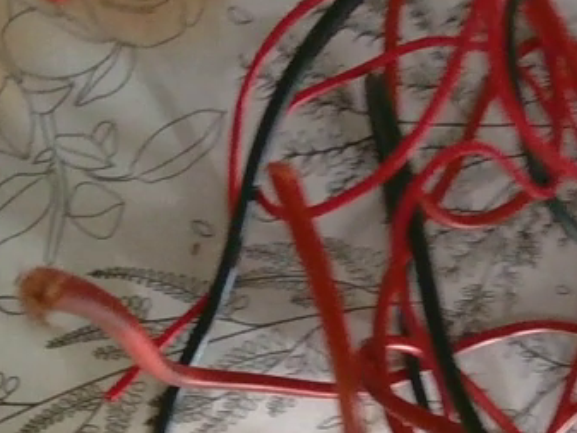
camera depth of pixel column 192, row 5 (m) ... 0.127
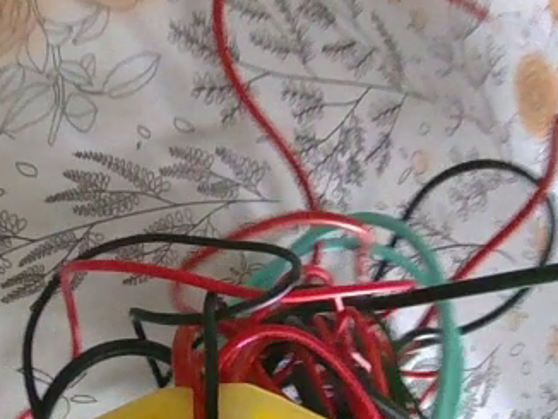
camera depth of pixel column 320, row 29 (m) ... 0.223
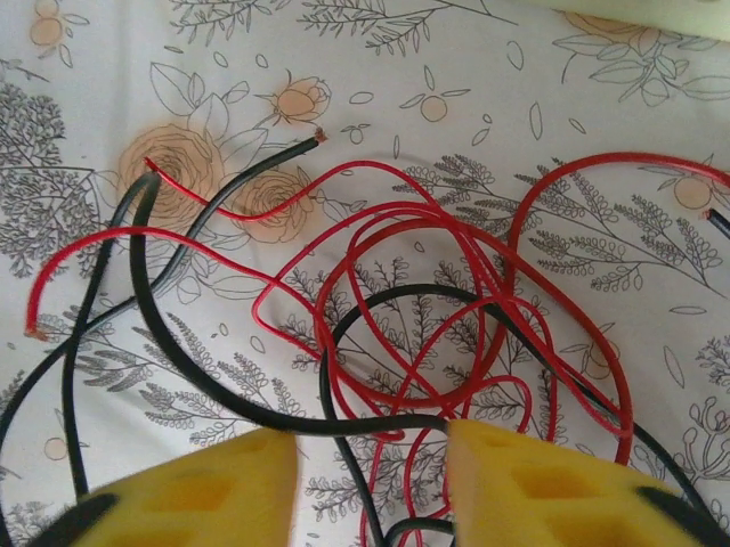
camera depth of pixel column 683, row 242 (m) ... 0.143
